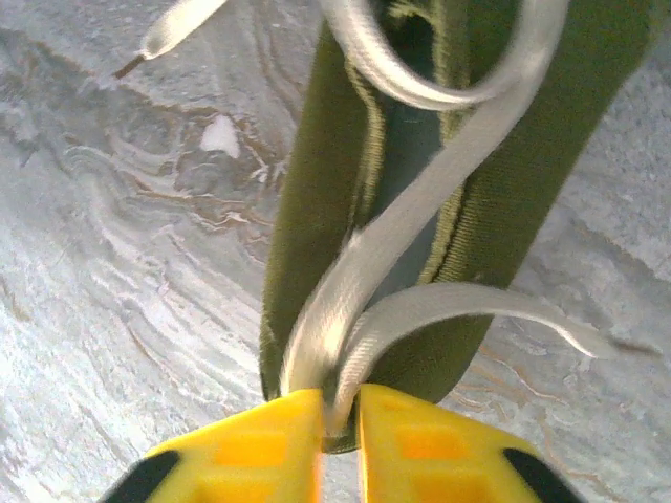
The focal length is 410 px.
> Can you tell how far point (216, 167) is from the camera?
About 188 millimetres
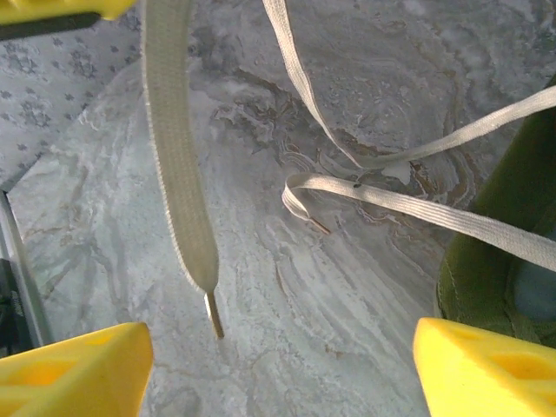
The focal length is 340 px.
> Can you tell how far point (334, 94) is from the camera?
About 303 millimetres
